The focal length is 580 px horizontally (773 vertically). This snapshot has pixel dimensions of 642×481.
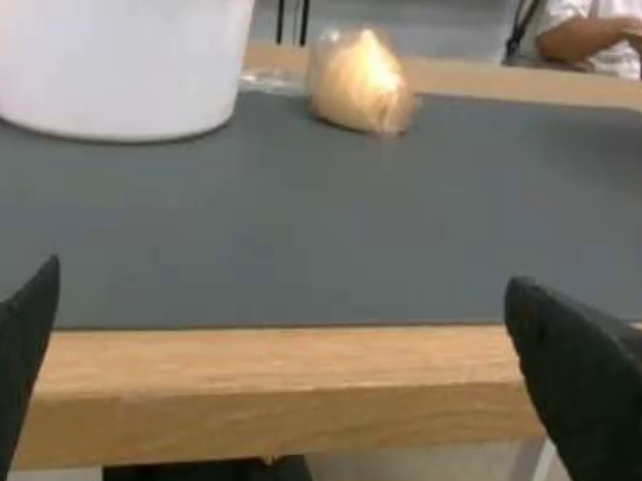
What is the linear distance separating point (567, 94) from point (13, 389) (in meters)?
0.816

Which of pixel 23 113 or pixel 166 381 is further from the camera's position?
pixel 23 113

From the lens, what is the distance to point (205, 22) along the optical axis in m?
0.383

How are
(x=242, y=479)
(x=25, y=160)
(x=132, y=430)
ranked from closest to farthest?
(x=132, y=430) → (x=25, y=160) → (x=242, y=479)

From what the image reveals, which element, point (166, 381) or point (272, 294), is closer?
point (166, 381)

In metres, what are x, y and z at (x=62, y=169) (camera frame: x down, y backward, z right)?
(-0.033, -0.335, -0.156)

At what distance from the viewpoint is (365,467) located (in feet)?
4.615

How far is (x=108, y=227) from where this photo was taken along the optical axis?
0.285m

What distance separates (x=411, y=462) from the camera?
145.2 cm

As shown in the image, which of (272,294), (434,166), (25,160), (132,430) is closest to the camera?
(132,430)

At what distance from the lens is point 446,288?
0.983ft

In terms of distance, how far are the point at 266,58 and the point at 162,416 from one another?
0.586m

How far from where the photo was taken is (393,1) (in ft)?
10.754

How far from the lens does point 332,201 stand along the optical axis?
36.5 cm

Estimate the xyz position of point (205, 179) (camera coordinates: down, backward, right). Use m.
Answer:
(-0.029, -0.359, -0.072)

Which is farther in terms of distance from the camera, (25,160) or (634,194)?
(634,194)

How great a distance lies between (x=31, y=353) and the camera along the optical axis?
0.107 m

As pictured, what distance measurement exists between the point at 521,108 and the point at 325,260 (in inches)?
18.10

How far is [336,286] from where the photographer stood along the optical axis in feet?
0.926

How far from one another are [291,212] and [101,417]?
17.1 cm

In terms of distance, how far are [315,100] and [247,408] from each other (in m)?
0.316

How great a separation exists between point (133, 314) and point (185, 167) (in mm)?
149

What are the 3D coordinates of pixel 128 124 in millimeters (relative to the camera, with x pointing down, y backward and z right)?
(-59, -379, -129)
